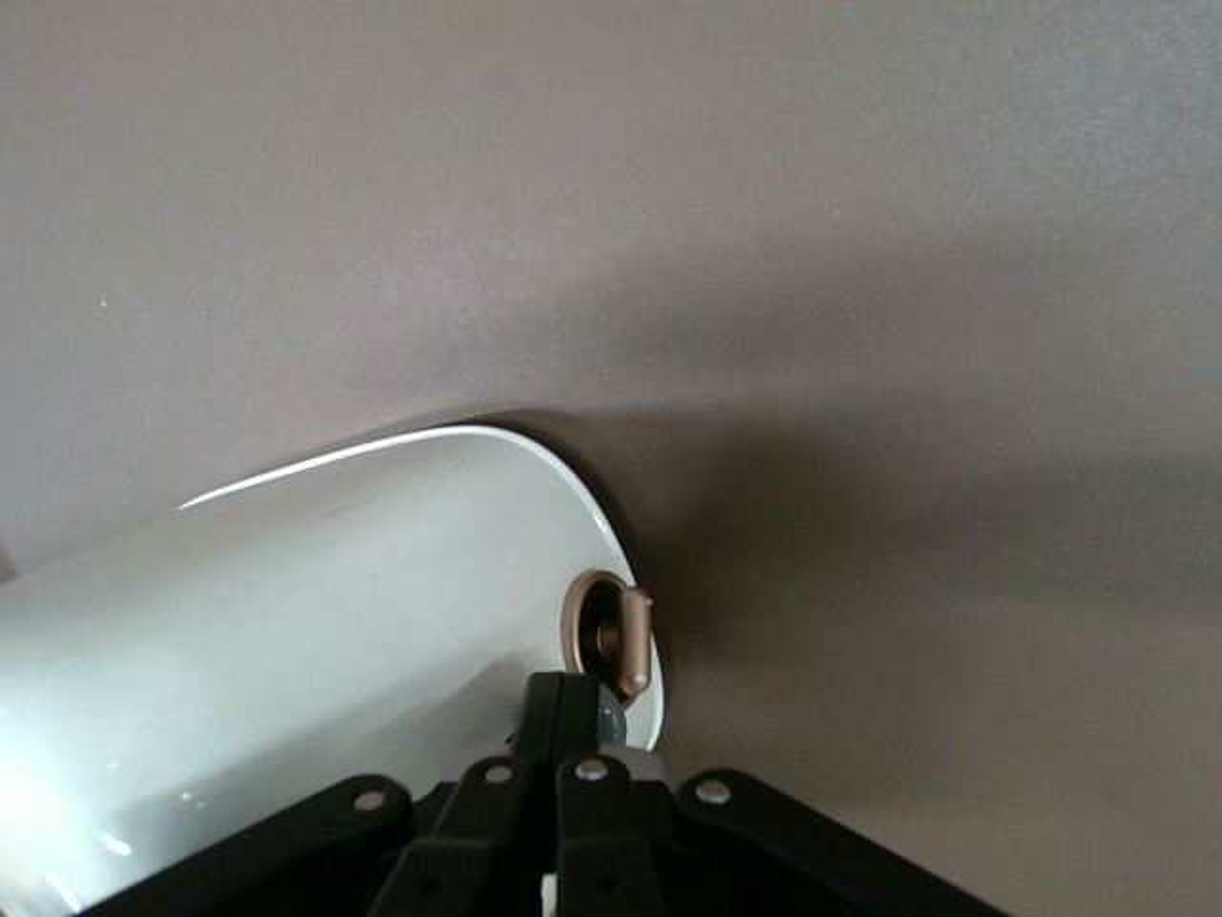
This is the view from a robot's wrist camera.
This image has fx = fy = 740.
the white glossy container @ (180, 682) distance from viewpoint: 13 cm
